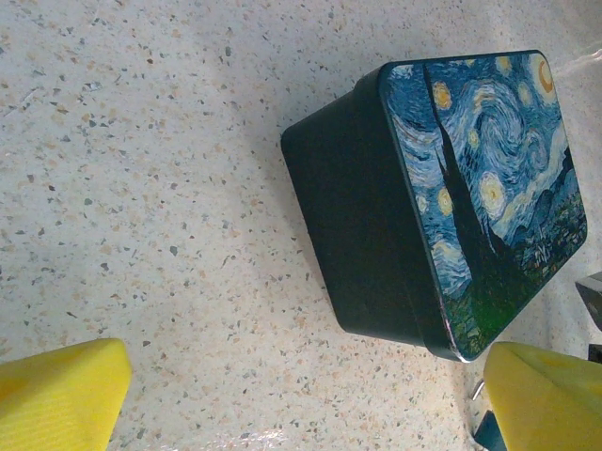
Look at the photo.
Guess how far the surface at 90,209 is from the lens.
About 14.5 centimetres.
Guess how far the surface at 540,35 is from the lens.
About 42.8 centimetres.
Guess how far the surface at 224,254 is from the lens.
About 17.5 centimetres.
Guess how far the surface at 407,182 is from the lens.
About 14.1 centimetres.
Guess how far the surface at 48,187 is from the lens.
About 13.7 centimetres.
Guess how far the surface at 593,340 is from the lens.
About 41.7 centimetres.
